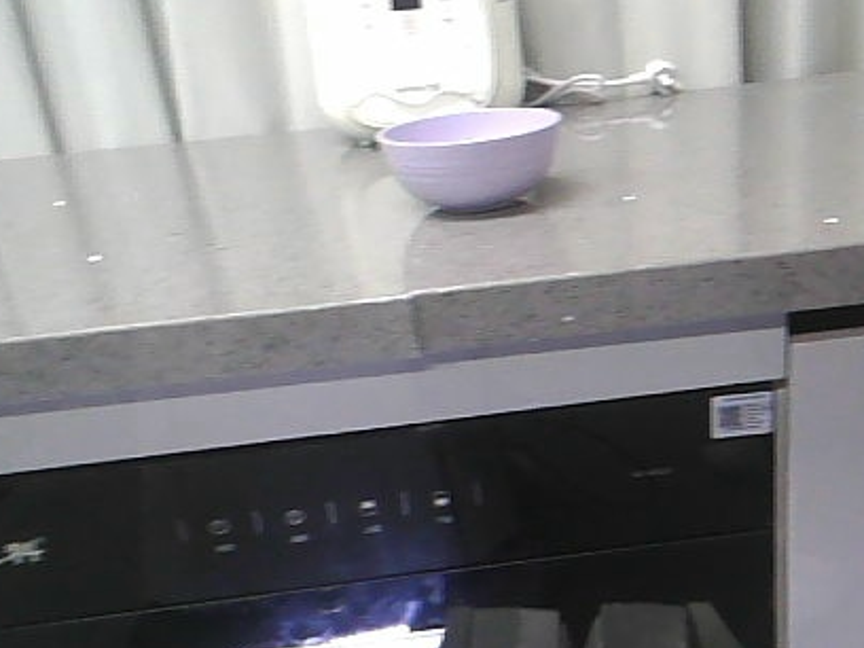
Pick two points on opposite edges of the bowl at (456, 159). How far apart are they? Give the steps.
Actual size ≈ 11.5 cm
Opposite edges: (388, 159), (551, 159)
Apparent size = 551 - 388 = 163 px
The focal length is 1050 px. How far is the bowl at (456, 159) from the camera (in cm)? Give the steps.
Distance = focal length · actual size / apparent size = 1050 · 11.5 / 163 = 74.1 cm
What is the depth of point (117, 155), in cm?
113.2
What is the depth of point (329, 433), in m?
0.66
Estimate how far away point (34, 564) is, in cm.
67.8
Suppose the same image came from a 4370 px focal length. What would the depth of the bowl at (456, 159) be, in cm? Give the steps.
Distance = focal length · actual size / apparent size = 4370 · 11.5 / 163 = 308.3 cm
